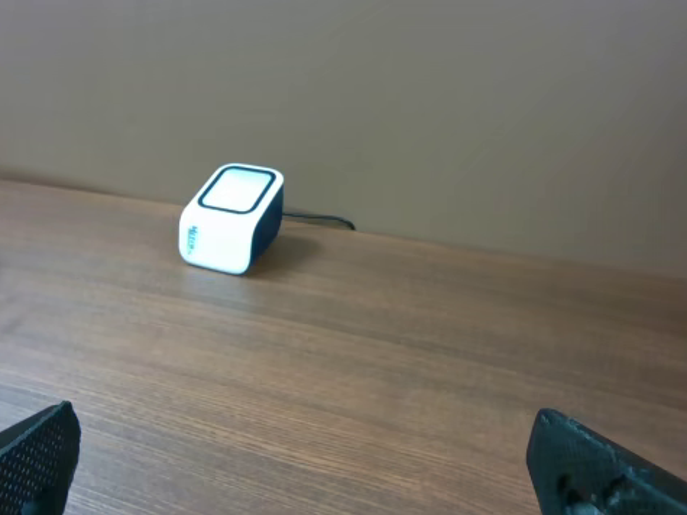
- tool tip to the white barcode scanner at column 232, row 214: 0.424 meters
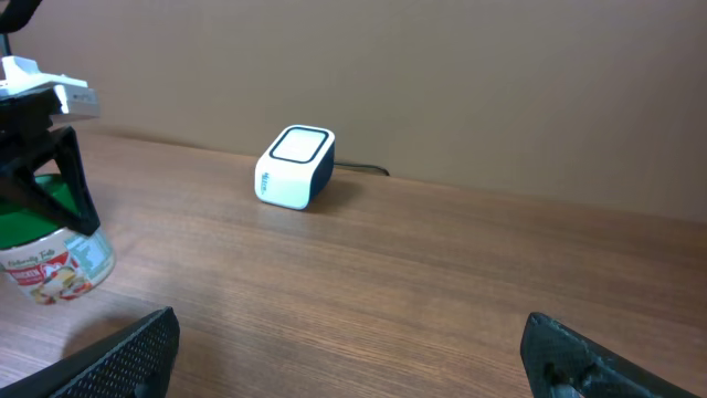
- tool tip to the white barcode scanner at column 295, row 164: 0.424 meters
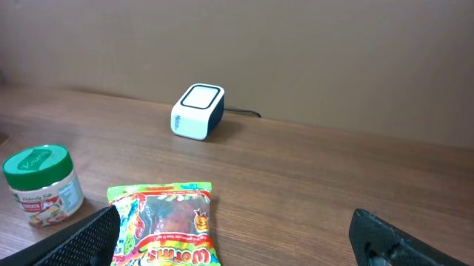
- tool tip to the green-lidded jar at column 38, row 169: 0.283 meters
